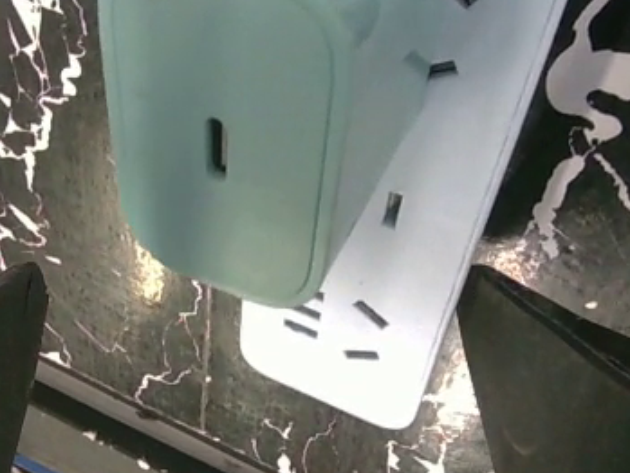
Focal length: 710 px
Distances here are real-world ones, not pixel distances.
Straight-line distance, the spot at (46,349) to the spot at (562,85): 8.8 in.
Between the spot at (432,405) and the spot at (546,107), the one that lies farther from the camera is the spot at (432,405).
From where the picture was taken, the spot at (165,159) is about 3.5 in away.
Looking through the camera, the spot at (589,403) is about 3.7 in away.
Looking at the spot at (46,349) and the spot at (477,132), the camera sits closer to the spot at (477,132).
